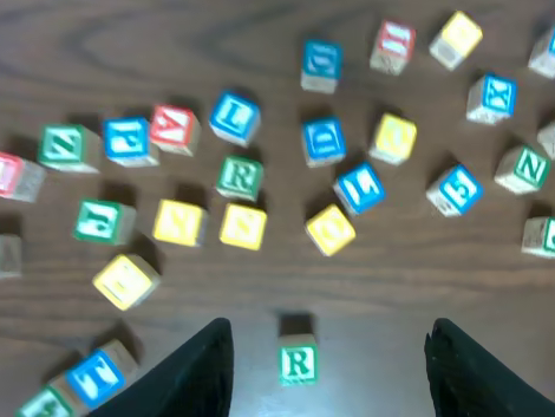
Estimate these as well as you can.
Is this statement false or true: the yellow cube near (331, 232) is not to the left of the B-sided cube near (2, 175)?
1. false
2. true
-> 2
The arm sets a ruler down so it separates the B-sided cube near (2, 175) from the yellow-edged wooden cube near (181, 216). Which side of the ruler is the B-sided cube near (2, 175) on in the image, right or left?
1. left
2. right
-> 1
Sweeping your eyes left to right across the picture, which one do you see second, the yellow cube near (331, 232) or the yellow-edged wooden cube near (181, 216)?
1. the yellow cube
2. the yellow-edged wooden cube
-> 1
